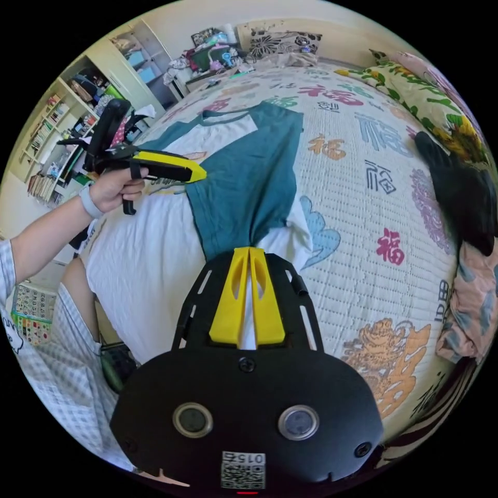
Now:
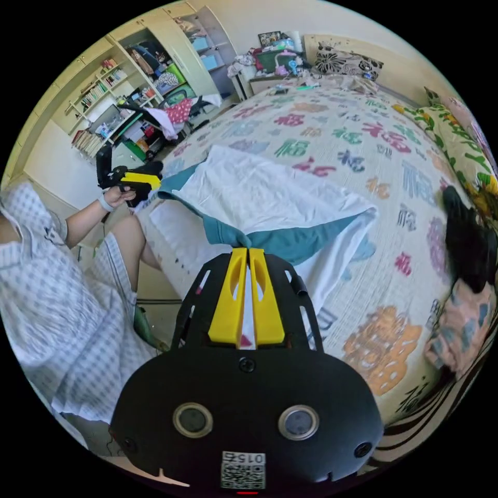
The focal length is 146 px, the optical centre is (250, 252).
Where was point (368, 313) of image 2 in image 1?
[346, 339]
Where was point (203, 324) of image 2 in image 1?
on the gripper
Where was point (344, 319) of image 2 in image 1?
hidden
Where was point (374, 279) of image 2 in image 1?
[348, 287]
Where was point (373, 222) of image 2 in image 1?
[329, 195]
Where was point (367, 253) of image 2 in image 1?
[328, 248]
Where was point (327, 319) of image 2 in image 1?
hidden
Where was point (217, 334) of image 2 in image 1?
on the gripper
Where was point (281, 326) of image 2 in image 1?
on the gripper
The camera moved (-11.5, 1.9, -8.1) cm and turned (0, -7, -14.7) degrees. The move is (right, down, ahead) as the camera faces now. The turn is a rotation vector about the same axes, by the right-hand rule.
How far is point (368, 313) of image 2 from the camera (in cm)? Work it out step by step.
Same point in image 1: (346, 339)
Lens distortion: too large to triangulate
Depth ~ 19.7 cm
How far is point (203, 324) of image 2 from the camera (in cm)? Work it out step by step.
Same point in image 1: it moves with the camera, so can't triangulate
Depth ~ 6.3 cm
